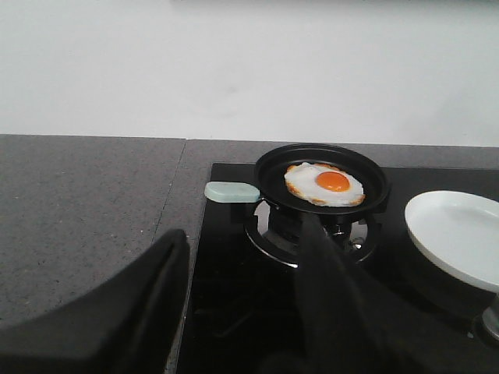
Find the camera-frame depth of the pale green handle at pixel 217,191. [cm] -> About 39.2 cm
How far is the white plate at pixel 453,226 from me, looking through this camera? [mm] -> About 527 mm
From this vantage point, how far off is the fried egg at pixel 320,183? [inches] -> About 18.9 in
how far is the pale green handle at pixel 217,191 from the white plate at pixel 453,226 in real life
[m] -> About 0.345 m
